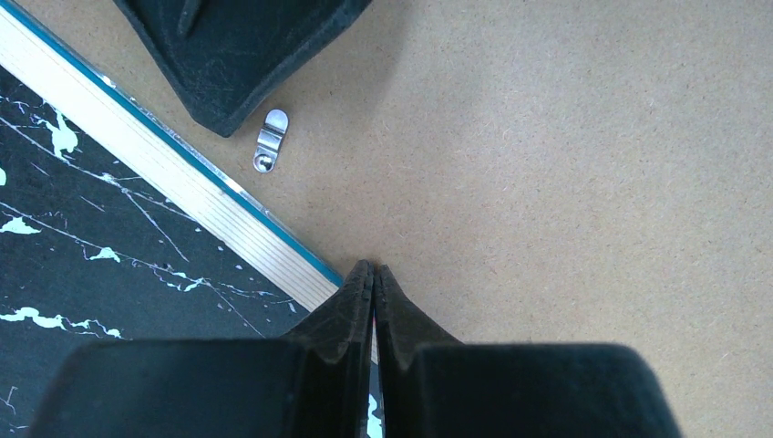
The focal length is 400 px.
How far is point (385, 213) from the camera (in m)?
0.146
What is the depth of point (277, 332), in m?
0.169
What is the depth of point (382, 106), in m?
0.136
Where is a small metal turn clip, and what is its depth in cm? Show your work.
Location: (268, 139)
Edges: (259, 172), (280, 110)
Apparent size = √((280 − 259)² + (172 − 110)²) = 65 px
Physical size ≈ 2.3 cm
Distance = focal length × physical size ÷ apparent size = 400 × 2.3 ÷ 65 = 14.2 cm
